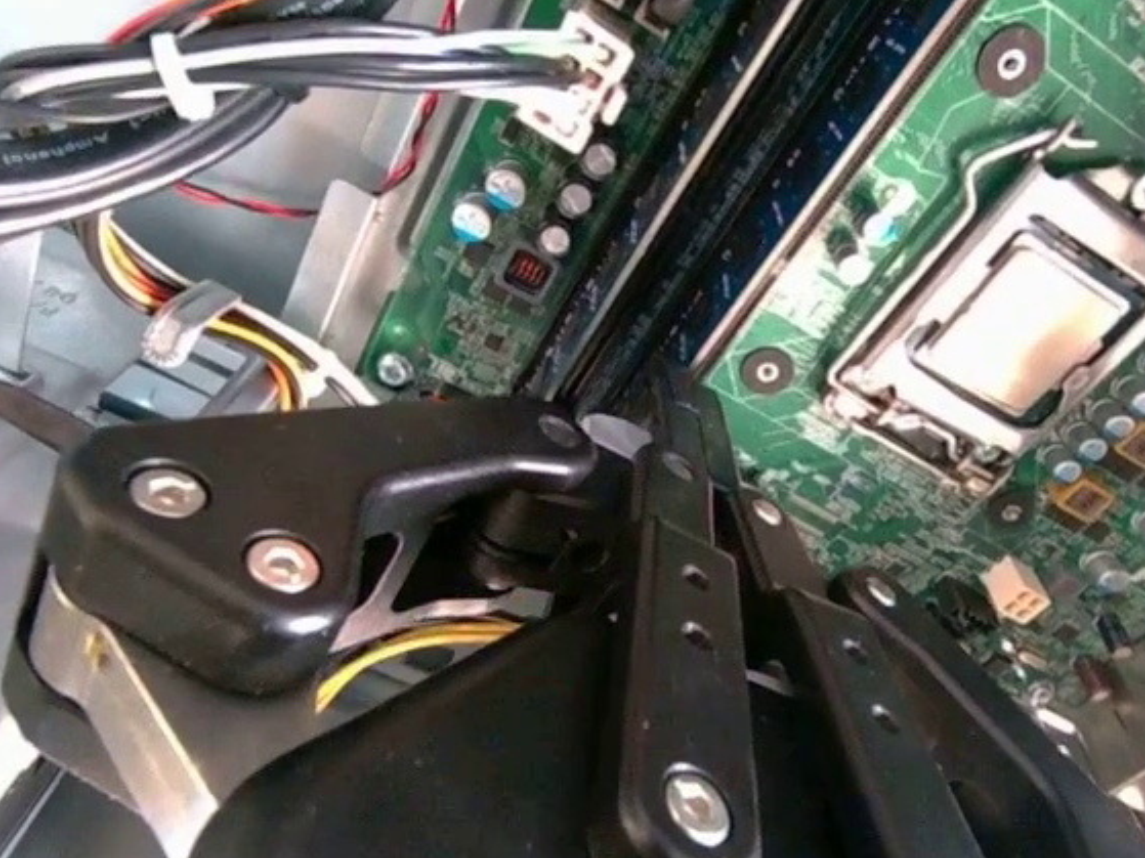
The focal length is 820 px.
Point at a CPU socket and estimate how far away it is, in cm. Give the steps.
Pixel: (1043, 287)
Opposite edges: (913, 457), (1131, 175)
Size in the image = √((1131 - 913)² + (457 - 175)²) = 356 px
Real size ≈ 7.3 cm
Distance = focal length × real size / size in the image = 820 × 7.3 / 356 = 16.8 cm
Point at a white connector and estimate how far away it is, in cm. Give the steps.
Pixel: (566, 117)
Opposite edges: (553, 140), (611, 30)
Size in the image = √((611 - 553)² + (140 - 30)²) = 124 px
Real size ≈ 1.9 cm
Distance = focal length × real size / size in the image = 820 × 1.9 / 124 = 12.6 cm
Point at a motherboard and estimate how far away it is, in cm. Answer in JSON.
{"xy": [994, 365], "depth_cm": 17.5}
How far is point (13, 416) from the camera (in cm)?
12.0
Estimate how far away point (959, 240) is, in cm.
16.4
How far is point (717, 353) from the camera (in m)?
0.17
